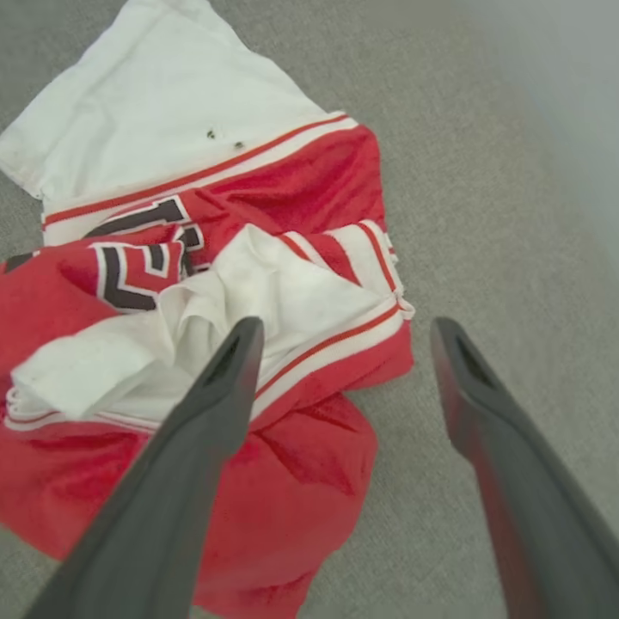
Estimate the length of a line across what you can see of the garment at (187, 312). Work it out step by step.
Physical size ≈ 24.3 cm
Opposite edges: (47, 553), (310, 102)
Size in the image = √((310 − 47)² + (553 − 102)²) = 522 px
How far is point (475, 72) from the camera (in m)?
0.30
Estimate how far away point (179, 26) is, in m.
0.22
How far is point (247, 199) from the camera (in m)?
0.20
